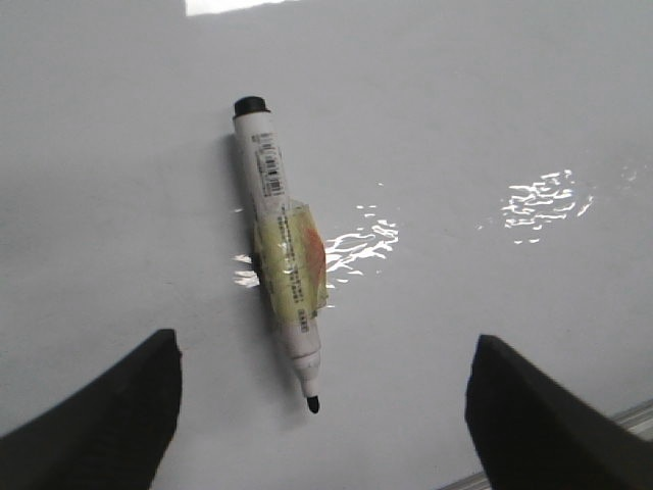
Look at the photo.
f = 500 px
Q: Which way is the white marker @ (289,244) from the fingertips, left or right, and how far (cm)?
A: Should be 1.3 centimetres to the left.
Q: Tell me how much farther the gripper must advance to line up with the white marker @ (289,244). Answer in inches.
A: 3.3 inches along the approach axis.
